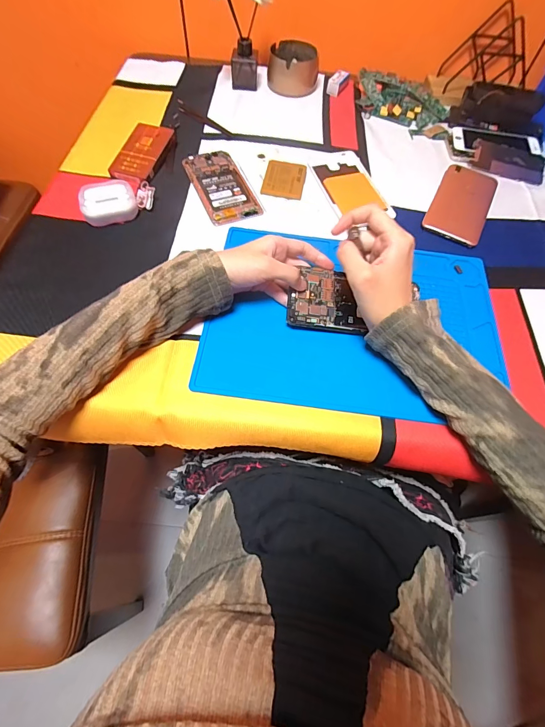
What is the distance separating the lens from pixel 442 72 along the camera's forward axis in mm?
649

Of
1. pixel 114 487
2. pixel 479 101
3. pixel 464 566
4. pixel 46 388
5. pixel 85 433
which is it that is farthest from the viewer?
pixel 114 487

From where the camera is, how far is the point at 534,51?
615mm

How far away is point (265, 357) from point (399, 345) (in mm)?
133

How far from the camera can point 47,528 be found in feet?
1.856

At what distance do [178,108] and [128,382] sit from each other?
0.483 metres

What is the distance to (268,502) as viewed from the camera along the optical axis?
14.21 inches

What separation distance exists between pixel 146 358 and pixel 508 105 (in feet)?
2.242

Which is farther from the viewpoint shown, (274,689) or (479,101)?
(479,101)

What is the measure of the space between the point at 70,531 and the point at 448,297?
2.125 ft

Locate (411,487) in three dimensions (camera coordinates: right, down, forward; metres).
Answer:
(0.178, 0.159, 0.449)

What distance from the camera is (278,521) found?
0.348 meters

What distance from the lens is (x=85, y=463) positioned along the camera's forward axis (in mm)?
603

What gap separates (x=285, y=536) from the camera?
340mm

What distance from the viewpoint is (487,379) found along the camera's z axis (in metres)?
0.305

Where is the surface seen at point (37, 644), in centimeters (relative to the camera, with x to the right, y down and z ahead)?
(-32.1, 38.4, 48.1)

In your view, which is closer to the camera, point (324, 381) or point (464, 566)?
point (324, 381)

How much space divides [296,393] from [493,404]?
17.6cm

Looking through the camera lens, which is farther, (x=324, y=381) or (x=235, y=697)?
(x=324, y=381)

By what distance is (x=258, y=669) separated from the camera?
20.2 cm

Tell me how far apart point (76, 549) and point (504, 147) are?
92.4 cm

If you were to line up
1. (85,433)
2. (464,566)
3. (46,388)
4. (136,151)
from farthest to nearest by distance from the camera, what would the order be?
(136,151) → (464,566) → (85,433) → (46,388)

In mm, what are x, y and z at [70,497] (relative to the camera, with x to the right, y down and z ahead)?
(-339, 225, 590)
